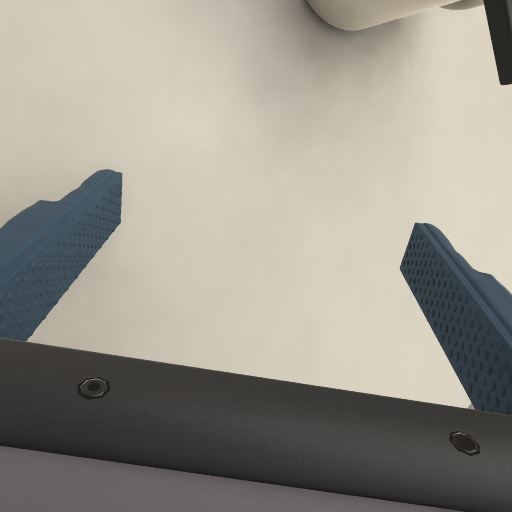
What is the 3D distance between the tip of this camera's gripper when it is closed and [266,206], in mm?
96

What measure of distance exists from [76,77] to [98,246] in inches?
4.09

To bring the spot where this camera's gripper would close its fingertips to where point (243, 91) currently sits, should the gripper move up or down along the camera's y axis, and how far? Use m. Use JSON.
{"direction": "up", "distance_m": 0.084}

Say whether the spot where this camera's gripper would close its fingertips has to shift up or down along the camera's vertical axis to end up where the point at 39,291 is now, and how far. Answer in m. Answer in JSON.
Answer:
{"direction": "down", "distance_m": 0.025}

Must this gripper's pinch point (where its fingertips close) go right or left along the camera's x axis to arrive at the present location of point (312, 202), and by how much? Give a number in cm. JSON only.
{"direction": "right", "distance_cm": 3.4}

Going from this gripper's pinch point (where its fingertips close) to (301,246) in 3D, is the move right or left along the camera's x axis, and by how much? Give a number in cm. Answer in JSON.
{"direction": "right", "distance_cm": 2.7}

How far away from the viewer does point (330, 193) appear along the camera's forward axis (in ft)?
1.067

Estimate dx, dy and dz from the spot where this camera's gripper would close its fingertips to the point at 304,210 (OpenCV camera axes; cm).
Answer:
(2.9, -1.6, 10.9)

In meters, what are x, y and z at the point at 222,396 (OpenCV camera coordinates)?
(-0.005, 0.022, 0.074)

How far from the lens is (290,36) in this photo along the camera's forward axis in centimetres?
28.7

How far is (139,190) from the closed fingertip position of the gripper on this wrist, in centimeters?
8.9

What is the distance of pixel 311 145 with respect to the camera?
310mm

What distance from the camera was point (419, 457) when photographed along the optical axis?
0.069 metres

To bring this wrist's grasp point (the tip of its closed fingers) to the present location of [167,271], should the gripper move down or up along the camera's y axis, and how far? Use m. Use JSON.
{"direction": "down", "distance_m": 0.024}

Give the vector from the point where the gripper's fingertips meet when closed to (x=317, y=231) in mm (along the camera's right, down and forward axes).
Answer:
(39, -2, 118)

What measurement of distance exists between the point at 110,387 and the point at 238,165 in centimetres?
22.8

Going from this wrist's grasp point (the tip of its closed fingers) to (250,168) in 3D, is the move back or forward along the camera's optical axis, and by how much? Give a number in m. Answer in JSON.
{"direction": "forward", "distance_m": 0.083}

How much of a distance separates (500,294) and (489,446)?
0.089 meters

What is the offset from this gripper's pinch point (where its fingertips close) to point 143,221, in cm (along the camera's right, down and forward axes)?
(-6.9, -0.5, 5.6)

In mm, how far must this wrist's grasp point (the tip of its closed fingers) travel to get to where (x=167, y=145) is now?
91
